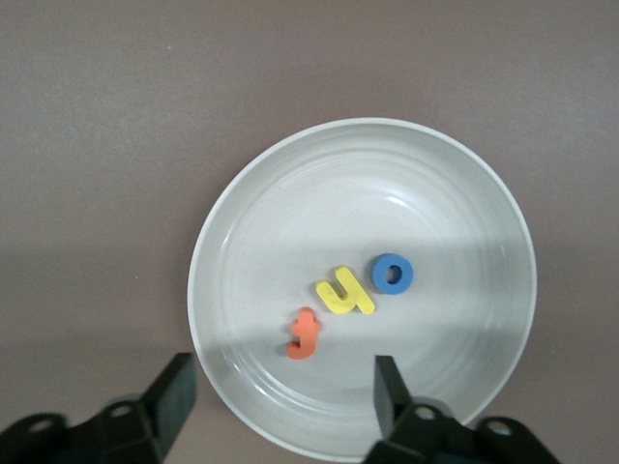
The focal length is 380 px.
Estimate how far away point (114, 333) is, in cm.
22.5
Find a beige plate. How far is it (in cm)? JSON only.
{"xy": [242, 222], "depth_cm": 21.2}
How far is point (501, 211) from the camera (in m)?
0.22
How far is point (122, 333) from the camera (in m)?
0.23
